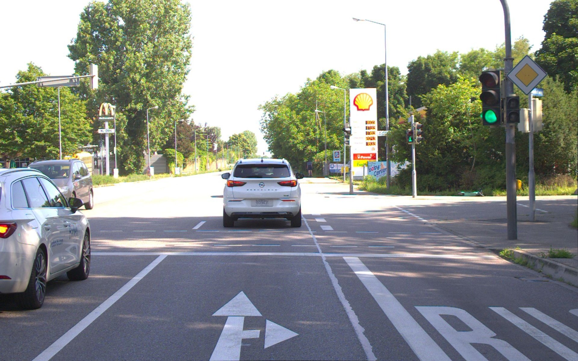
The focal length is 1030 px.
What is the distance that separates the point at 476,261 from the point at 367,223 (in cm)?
883

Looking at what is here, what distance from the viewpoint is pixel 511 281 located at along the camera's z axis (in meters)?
13.8

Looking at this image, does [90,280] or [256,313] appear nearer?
[256,313]

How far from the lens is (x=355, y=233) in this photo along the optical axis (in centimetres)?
2201

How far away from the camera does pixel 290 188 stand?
909 inches

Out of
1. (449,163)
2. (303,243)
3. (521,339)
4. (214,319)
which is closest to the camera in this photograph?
(521,339)

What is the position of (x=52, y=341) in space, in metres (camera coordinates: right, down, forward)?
(-1.98, 1.38, 8.67)

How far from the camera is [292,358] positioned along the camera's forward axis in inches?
318

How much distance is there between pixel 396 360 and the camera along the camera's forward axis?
26.5ft

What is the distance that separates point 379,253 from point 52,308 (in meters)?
7.90

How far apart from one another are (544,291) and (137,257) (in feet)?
21.7

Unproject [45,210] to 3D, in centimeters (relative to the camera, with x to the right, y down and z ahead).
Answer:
(-256, 35, 1093)

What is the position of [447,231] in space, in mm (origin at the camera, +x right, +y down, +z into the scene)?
(3618, 1220, 23327)

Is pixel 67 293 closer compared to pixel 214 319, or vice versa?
pixel 214 319

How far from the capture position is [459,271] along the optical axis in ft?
49.2

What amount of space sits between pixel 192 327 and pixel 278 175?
13618 millimetres

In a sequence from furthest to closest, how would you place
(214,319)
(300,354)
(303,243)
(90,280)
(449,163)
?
1. (449,163)
2. (303,243)
3. (90,280)
4. (214,319)
5. (300,354)

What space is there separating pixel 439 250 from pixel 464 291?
5.85 meters

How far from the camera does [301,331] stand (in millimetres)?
9434

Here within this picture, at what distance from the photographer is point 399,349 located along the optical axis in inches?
334

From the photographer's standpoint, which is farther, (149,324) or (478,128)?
(478,128)

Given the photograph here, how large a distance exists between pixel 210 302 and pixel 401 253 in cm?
701

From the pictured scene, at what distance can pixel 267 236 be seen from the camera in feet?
68.1
